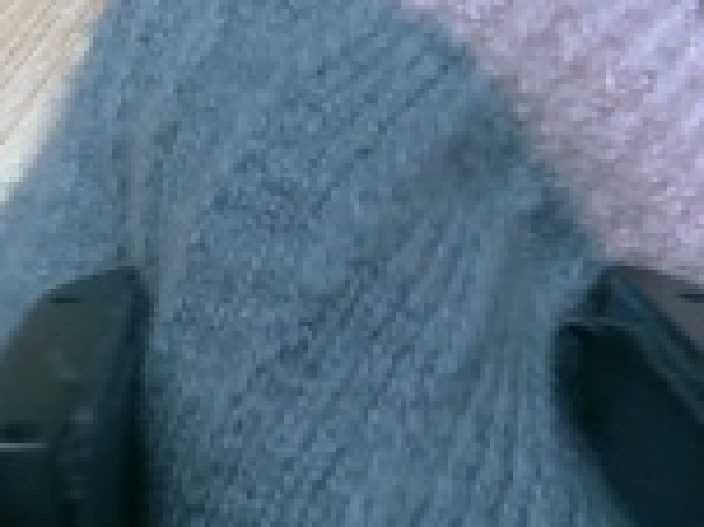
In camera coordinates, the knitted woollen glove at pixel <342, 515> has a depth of 81 millimetres.
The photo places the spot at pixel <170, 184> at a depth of 102 millimetres.
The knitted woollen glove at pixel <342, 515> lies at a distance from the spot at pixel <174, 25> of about 58 millimetres.
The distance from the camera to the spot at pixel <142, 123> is 108 millimetres.
